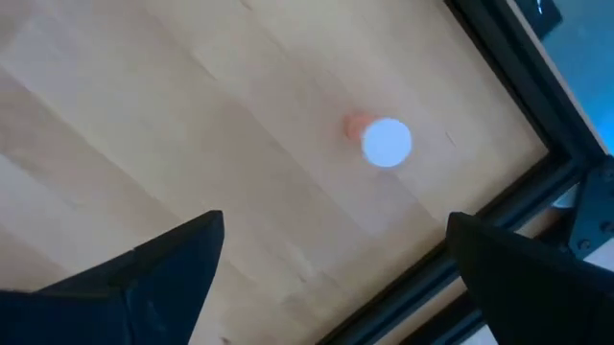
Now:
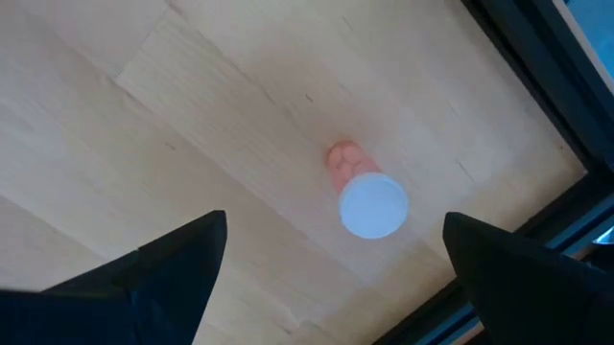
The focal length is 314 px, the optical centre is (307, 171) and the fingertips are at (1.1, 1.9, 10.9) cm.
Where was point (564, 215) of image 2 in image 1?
[530, 183]
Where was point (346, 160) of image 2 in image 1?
[362, 124]
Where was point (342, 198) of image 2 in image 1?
[362, 138]
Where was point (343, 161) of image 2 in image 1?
[360, 125]
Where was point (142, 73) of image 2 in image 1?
[214, 50]
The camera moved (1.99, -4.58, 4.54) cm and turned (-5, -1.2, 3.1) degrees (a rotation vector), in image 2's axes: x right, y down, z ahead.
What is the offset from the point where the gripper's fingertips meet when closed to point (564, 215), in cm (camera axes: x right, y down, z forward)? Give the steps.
Match in image 1: (530, 183)
Lens distortion: small
With the camera's turn undone = (530, 183) rotated by (5, 1.2, -3.1) degrees = (540, 143)
Disparity in y = 143 - 215 = -72 px
Pixels from centre = 143 - 171 = -28 px
Depth = (focal length * move down - pixels from centre * move ahead) / disparity = (314 * (-4.58) - (-28) * 4.54) / (-72) = (-1438.12 - (-127.12)) / (-72) = -1311 / (-72) = 18.2 cm
Right of the camera: about 15.1 cm
Down from the camera: about 2.6 cm
Offset = (right, down, depth) - fingertips = (15.1, 2.6, 18.2) - (1.1, 1.9, 10.9) = (14.0, 0.7, 7.3) cm
Between the fingers? no
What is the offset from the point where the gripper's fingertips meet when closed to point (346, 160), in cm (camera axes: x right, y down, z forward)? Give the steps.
Match in image 1: (362, 124)
Lens distortion: small
With the camera's turn undone = (362, 124) rotated by (5, 1.2, -3.1) degrees = (366, 92)
Disparity in y = 92 - 160 = -68 px
Pixels from centre = 92 - 171 = -79 px
Depth = (focal length * move down - pixels from centre * move ahead) / disparity = (314 * (-4.58) - (-79) * 4.54) / (-68) = (-1438.12 - (-358.66)) / (-68) = -1079.46 / (-68) = 15.9 cm
Right of the camera = (x - centre x) * depth / focal length = (346 - 307) * 15.9 / 314 = 2.0 cm
Down from the camera = (y - centre y) * depth / focal length = (160 - 171) * 15.9 / 314 = -0.6 cm
Offset = (right, down, depth) - fingertips = (2.0, -0.6, 15.9) - (1.1, 1.9, 10.9) = (0.9, -2.5, 5.0) cm
Between the fingers? no
